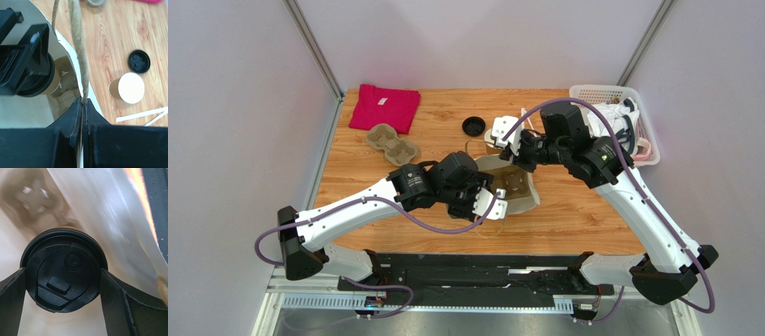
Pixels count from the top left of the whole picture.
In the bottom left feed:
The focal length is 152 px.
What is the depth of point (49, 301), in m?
0.147
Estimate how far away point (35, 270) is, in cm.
13.7
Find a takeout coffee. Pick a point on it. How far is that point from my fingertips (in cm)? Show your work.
Where the fingertips would meet: pixel (63, 272), depth ≈ 14.9 cm
Takeout coffee: pixel (64, 267), depth ≈ 13.6 cm
Ahead = object depth − fingertip depth = 13.6 − 14.9 = -1.3 cm
Right of the fingertips ≈ 0.1 cm
Down from the fingertips ≈ -0.6 cm
Straight-line distance = √(ahead² + right² + down²) = √((-1.3)² + 0.1² + (-0.6)²) = 1.4 cm
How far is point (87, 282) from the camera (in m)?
0.140
